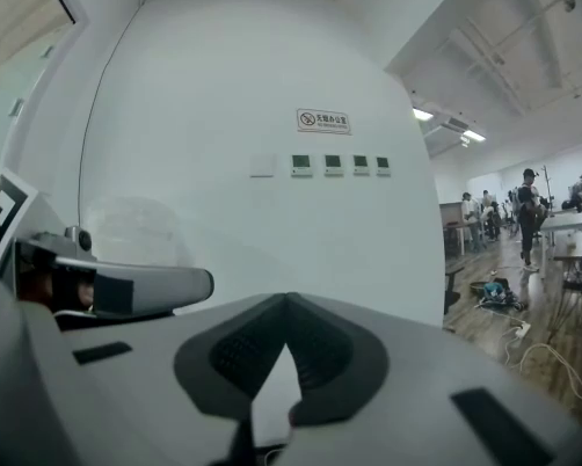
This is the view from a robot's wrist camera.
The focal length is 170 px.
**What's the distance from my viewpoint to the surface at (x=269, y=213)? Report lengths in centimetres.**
61.3

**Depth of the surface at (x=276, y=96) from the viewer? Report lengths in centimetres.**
61.3

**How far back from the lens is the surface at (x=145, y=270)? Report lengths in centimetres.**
8.8

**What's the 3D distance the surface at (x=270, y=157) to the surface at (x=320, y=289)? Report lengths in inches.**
20.9

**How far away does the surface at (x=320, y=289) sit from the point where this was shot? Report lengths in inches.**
25.8

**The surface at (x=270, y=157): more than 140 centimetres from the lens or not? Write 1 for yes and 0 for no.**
0

